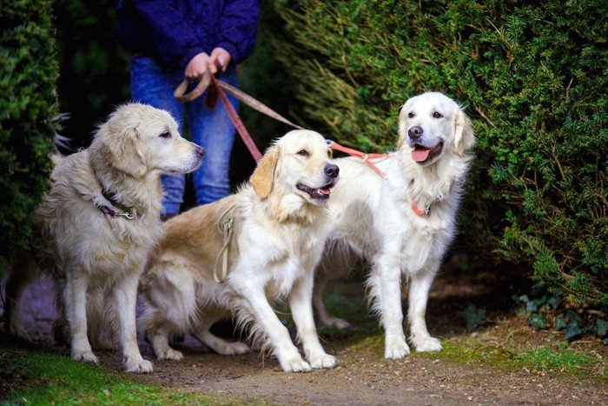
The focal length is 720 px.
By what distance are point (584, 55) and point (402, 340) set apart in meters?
2.18

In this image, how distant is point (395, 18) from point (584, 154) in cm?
165

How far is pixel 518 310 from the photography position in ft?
18.9

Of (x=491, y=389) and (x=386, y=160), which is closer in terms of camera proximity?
(x=491, y=389)

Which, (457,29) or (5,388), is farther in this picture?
(457,29)

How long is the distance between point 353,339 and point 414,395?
1763 mm

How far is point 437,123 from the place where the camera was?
4.79 m

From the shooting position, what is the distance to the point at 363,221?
5.43 metres

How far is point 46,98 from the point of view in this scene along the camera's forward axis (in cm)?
343

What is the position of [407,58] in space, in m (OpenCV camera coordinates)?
(0.73, -1.01, 5.05)

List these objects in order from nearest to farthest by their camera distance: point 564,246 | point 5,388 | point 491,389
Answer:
point 5,388 < point 491,389 < point 564,246

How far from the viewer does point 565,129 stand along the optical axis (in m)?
4.28

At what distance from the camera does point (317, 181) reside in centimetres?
453

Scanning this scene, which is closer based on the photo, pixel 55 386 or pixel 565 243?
pixel 55 386

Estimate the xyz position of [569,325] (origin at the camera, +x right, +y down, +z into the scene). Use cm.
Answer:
(185, 86, 505)

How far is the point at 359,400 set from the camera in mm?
3764

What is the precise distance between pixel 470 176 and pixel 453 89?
706 millimetres

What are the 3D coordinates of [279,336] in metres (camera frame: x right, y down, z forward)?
(-0.16, 0.84, 4.53)

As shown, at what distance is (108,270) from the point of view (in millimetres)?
4281

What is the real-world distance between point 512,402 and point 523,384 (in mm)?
399

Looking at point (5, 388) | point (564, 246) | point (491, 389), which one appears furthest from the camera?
point (564, 246)

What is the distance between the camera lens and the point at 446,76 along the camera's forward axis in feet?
16.2

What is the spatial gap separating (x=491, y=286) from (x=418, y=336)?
1.99m
